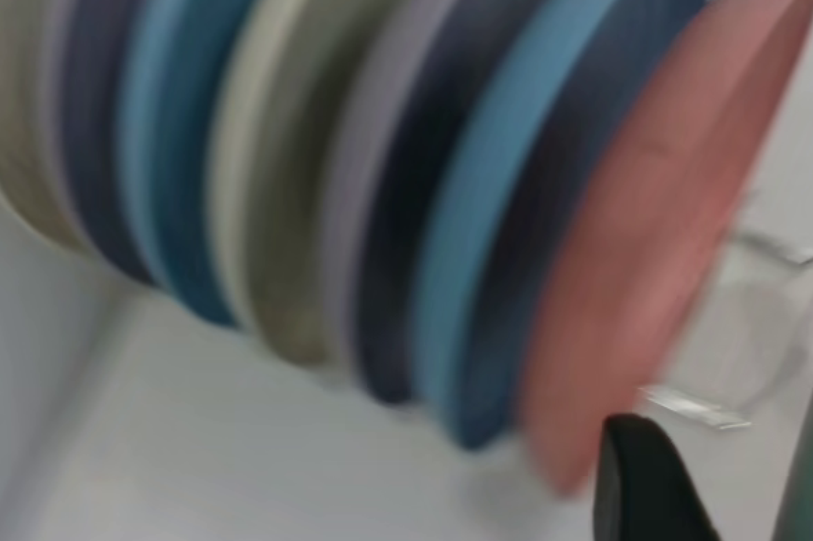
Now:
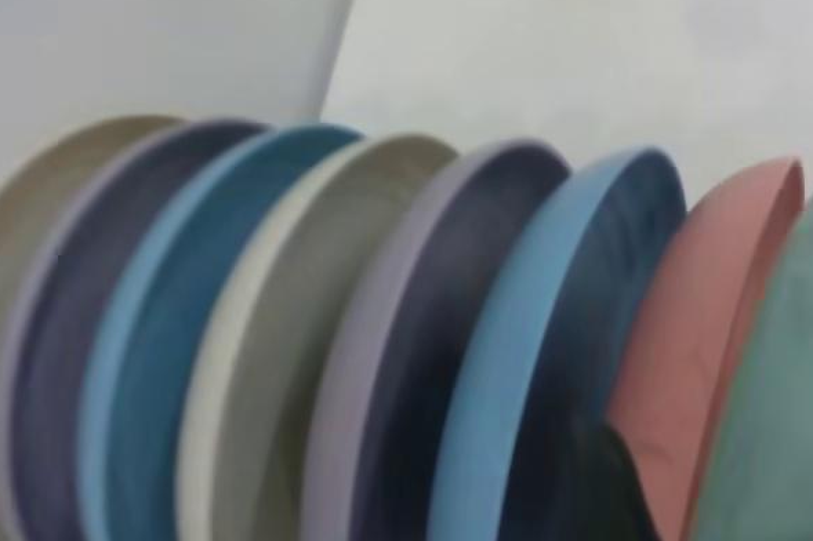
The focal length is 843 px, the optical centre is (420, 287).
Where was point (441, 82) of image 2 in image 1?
out of view
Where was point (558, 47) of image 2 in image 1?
out of view
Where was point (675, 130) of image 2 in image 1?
out of view
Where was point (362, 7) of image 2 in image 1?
out of view
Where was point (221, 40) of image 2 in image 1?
out of view
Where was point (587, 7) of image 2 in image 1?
out of view
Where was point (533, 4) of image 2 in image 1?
out of view
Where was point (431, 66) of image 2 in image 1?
out of view
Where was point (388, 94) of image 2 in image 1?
out of view
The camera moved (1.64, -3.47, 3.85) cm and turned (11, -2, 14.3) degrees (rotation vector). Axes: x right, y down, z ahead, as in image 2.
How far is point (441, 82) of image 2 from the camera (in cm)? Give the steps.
Same point in image 1: out of view, so can't triangulate
Estimated depth ≈ 46.9 cm
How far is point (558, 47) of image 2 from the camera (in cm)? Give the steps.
Same point in image 1: out of view, so can't triangulate
Estimated depth ≈ 45.1 cm
